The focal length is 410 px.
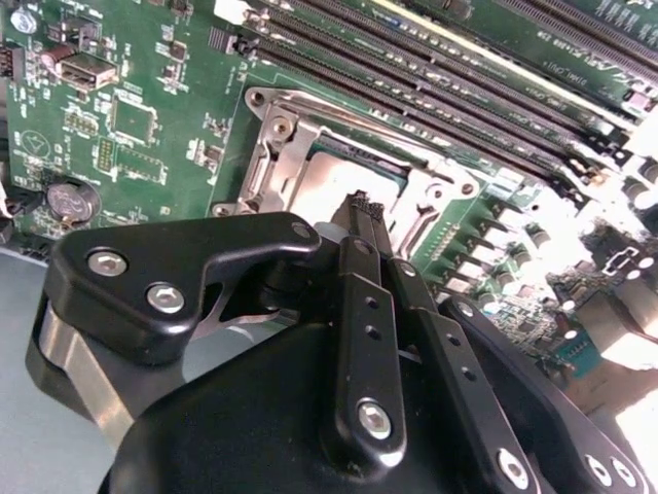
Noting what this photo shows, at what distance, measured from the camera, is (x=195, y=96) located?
15.9 cm

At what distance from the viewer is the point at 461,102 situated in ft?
0.488

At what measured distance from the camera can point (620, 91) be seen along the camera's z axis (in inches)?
5.80

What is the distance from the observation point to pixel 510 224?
0.174 meters

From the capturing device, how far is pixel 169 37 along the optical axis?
0.147 meters

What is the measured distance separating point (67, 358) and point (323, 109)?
0.387 feet

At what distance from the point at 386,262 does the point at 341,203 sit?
4.1 centimetres

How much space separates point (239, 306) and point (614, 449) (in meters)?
0.092

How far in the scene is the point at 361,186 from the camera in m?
0.167

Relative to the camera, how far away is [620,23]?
135 millimetres

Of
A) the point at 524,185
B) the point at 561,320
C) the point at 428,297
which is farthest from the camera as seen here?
the point at 561,320

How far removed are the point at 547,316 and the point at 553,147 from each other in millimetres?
98

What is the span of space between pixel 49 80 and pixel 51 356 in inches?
5.27

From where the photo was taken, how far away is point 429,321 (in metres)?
0.096

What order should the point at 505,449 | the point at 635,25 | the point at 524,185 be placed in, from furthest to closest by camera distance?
the point at 524,185
the point at 635,25
the point at 505,449

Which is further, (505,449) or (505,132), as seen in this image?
(505,132)

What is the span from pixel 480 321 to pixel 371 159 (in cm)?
8.0

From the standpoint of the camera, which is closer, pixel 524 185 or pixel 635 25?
pixel 635 25

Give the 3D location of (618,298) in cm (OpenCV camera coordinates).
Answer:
(14.0, 2.6, 19.4)

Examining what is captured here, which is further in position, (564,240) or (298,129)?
(564,240)

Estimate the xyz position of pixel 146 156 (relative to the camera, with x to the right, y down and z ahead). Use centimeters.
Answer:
(-7.9, -3.8, 17.5)

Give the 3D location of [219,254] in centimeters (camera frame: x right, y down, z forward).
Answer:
(-2.3, 0.2, 8.8)

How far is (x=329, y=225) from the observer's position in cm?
13.3
